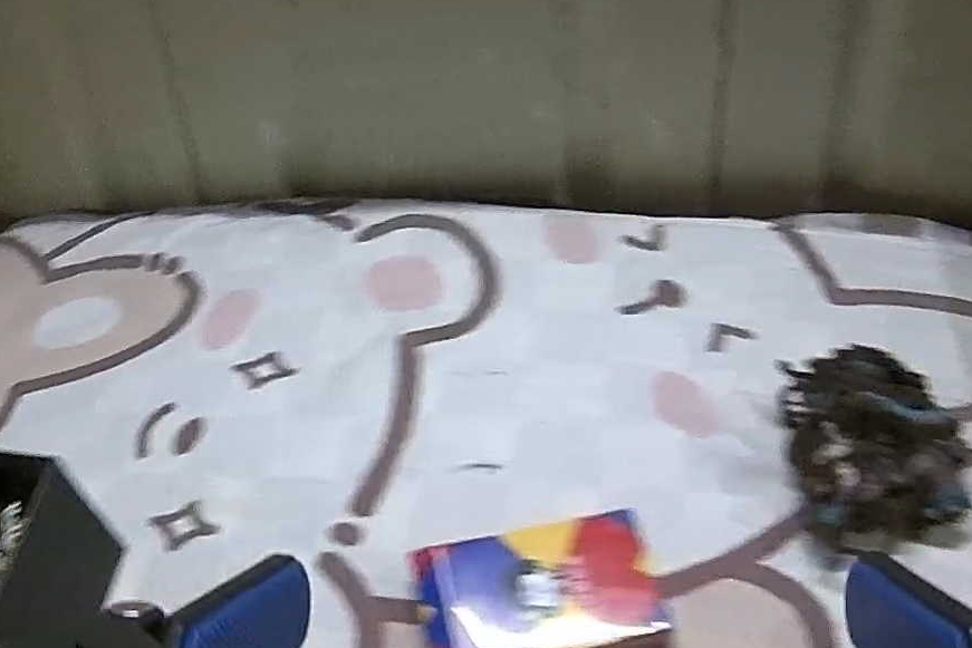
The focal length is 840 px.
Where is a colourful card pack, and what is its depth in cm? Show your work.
Location: (551, 597)
Edges: (425, 626), (654, 581)
Size in the image = sqrt((654 - 425)^2 + (626 - 581)^2) = 233 px
Real size ≈ 9.1 cm
Depth = focal length * real size / size in the image = 840 * 9.1 / 233 = 32.8 cm
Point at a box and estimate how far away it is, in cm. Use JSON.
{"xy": [67, 551], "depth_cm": 29.6}
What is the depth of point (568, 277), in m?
0.468
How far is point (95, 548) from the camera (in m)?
0.316
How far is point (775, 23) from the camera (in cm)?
43.2
